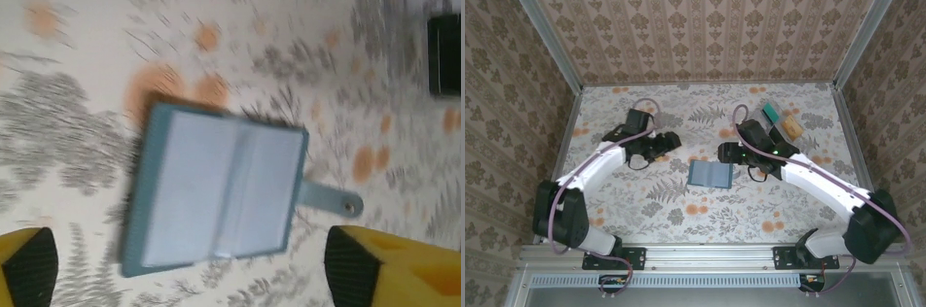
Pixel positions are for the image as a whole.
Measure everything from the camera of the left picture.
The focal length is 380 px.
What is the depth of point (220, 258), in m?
0.268
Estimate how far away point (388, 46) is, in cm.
38.4
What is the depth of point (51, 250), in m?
0.092
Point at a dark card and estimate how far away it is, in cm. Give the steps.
Location: (459, 51)
Endpoints: (458, 13), (458, 95)
Size in pixels = 95 - 13 = 82 px
Physical size: about 8.2 cm
Distance from the camera = focal length * physical size / size in pixels = 380 * 8.2 / 82 = 38.0 cm
